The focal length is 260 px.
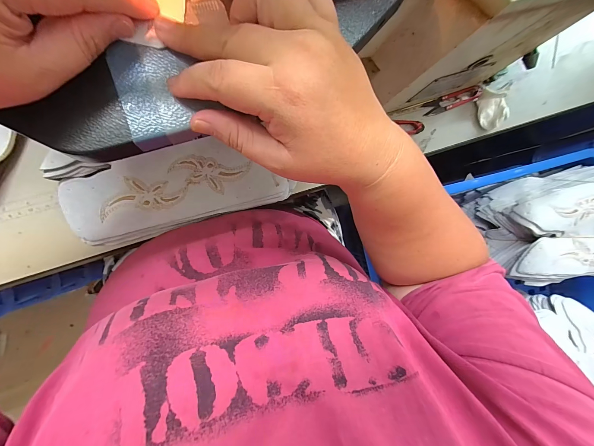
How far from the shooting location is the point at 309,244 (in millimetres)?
324

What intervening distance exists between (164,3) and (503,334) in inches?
12.65

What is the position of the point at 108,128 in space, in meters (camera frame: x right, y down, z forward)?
(-0.113, -0.057, 0.156)

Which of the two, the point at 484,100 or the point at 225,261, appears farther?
the point at 484,100

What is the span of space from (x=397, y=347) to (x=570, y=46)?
619mm

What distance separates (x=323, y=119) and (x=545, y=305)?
54.2 cm

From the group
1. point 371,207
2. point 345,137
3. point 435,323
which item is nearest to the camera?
point 345,137

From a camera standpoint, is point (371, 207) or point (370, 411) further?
point (371, 207)

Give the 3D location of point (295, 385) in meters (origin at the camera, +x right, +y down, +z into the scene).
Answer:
(-0.001, 0.107, 0.170)

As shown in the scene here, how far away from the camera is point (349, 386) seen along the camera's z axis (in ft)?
0.556

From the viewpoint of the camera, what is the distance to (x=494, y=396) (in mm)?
160

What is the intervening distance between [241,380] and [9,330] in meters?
1.280

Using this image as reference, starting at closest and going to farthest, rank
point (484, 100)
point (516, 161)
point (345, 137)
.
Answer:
point (345, 137)
point (484, 100)
point (516, 161)

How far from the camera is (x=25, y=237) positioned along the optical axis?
0.306 m

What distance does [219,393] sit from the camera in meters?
0.167

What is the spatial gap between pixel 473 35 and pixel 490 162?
2.262ft

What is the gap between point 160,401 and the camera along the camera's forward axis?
0.505 ft

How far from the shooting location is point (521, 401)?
0.154 metres

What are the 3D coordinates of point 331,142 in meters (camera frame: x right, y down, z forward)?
(0.019, -0.045, 0.146)

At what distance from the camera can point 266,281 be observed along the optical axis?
0.754 feet

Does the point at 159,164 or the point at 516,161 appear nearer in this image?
the point at 159,164

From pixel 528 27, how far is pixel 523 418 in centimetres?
32.8

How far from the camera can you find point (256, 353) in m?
0.188
